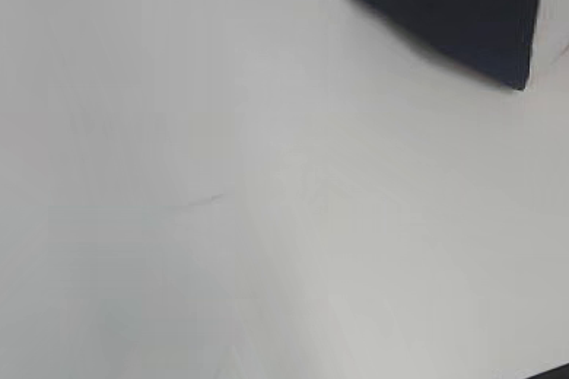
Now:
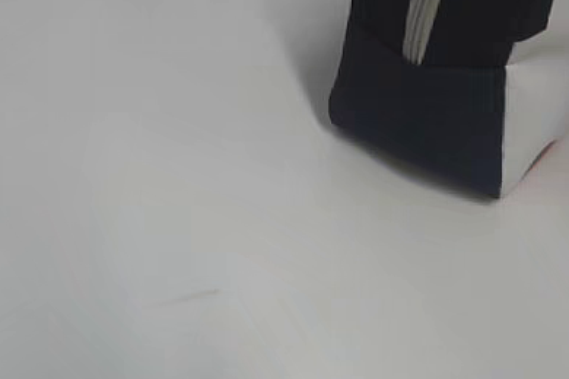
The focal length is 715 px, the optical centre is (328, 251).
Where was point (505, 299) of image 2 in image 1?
[521, 209]
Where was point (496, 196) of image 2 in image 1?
[521, 88]
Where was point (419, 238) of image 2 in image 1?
[438, 137]
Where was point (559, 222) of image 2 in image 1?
out of view
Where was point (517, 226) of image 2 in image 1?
[541, 121]
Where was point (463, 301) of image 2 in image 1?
[479, 211]
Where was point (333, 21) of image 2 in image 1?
out of view
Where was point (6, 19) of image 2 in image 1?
out of view
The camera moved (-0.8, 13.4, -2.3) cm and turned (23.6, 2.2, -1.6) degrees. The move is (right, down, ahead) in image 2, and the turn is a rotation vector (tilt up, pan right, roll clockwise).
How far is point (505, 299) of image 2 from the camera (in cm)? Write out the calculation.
Same point in image 1: (521, 209)
Lens distortion: small
Without the rotation = (521, 209) rotated by (-23.6, -2.2, 1.6) degrees = (500, 519)
Disparity in y = 519 - 299 = 220 px
Pixels from centre = 519 - 251 = 268 px
Depth = (focal length × move down - pixels from centre × move ahead) / disparity = (715 × 13.4 - 268 × (-2.3)) / 220 = (9581 - (-616.4)) / 220 = 10197.4 / 220 = 46.4 cm
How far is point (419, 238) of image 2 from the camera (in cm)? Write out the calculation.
Same point in image 1: (438, 137)
Lens distortion: small
Without the rotation = (438, 137) rotated by (-23.6, -2.2, 1.6) degrees = (411, 439)
Disparity in y = 439 - 238 = 201 px
Pixels from centre = 439 - 251 = 188 px
Depth = (focal length × move down - pixels from centre × move ahead) / disparity = (715 × 13.4 - 188 × (-2.3)) / 201 = (9581 - (-432.4)) / 201 = 10013.4 / 201 = 49.8 cm
